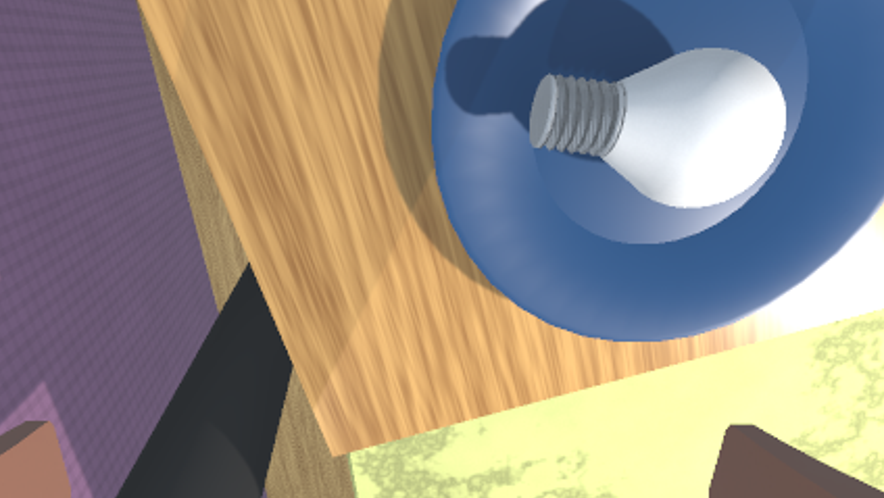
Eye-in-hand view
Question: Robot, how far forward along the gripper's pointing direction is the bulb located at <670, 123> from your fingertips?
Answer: 130 millimeters

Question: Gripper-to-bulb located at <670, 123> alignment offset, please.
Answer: 92 millimeters to the right / 37 millimeters up

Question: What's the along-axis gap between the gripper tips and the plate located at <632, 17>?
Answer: 181 millimeters

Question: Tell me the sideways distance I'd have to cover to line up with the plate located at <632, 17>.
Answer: 93 millimeters to the right

